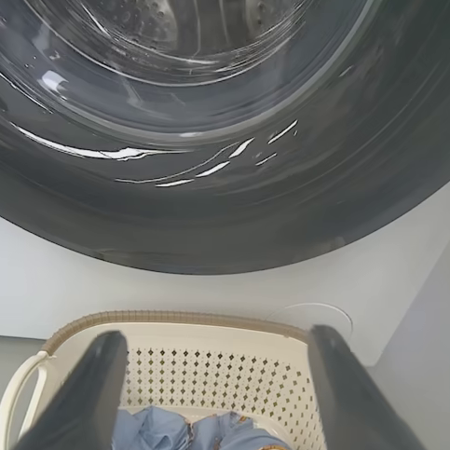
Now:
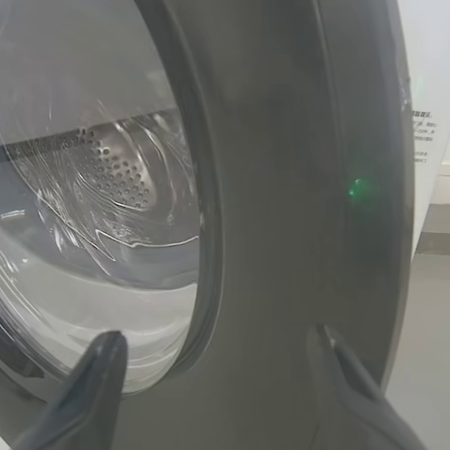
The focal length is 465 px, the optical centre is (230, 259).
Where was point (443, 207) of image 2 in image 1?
out of view
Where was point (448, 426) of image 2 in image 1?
out of view
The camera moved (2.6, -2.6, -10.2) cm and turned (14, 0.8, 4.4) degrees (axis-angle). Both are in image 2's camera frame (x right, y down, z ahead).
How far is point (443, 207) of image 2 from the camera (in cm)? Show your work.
Match in image 1: out of view, so can't triangulate
Depth by eye ≈ 142.9 cm
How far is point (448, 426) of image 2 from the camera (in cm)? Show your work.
Match in image 1: out of view, so can't triangulate
Depth by eye ≈ 73.0 cm
